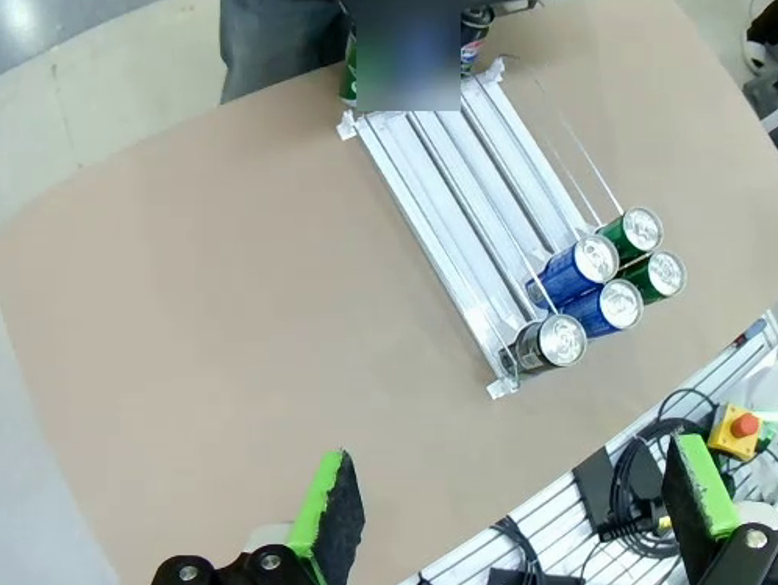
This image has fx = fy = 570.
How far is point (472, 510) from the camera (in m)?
0.619
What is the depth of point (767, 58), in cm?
242.9
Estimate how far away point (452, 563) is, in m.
0.738
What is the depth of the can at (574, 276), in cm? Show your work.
Real size ~ 5.0 cm
Endpoints: (560, 254), (585, 293)
Size in the image = sqrt((585 - 560)**2 + (293 - 254)**2) = 46 px
Depth = focal length * real size / size in the image = 570 * 5.0 / 46 = 62.0 cm
